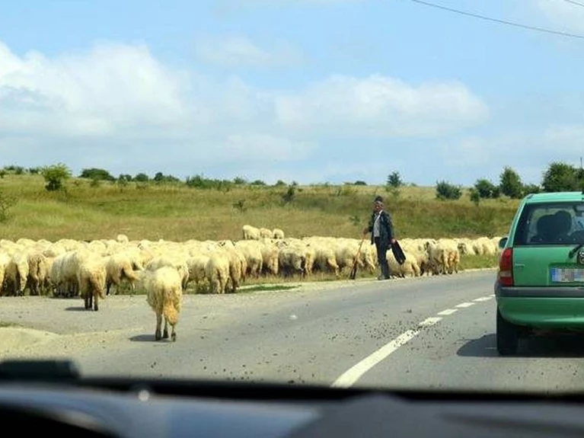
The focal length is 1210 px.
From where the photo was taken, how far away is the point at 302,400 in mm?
2680

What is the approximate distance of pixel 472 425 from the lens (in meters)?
2.19

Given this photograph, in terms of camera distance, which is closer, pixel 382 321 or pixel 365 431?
pixel 365 431

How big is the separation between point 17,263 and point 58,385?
23743 millimetres

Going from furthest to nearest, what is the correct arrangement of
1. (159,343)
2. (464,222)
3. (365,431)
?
(464,222), (159,343), (365,431)

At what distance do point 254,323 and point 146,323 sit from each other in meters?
1.74

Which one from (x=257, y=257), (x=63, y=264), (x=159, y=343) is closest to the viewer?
(x=159, y=343)

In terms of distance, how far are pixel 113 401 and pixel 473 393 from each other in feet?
3.16

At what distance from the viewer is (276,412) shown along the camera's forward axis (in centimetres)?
230

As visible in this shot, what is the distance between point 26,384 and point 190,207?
7518cm

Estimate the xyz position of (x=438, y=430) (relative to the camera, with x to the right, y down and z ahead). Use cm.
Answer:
(26, 37, 211)

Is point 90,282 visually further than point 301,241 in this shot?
No

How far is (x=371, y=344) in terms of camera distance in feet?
46.4

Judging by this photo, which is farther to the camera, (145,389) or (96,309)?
(96,309)

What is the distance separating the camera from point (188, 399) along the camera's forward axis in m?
2.60

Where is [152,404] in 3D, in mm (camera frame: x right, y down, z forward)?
(-271, 362, 2369)

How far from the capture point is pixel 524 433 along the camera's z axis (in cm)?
213

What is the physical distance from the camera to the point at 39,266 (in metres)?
26.4

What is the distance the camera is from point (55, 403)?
233 cm

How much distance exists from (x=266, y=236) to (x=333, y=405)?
2094 inches

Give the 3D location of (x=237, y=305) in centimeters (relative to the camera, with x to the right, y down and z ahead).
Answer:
(-98, 154, 2171)

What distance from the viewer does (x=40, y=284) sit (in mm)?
26696

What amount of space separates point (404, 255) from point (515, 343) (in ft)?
65.8
